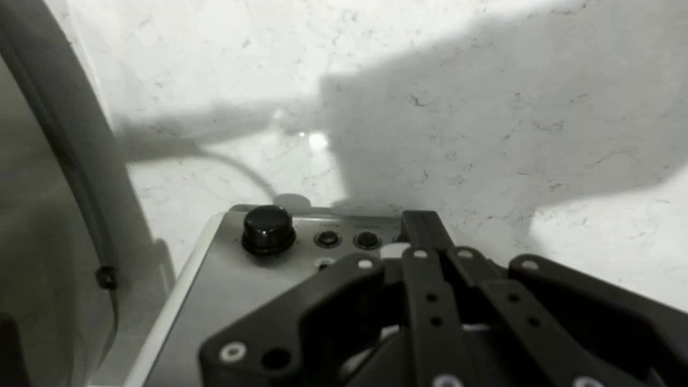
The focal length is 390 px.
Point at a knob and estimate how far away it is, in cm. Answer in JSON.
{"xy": [267, 228], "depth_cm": 20.6}
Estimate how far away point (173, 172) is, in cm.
25.7
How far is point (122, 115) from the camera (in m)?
0.23
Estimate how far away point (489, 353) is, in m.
0.09
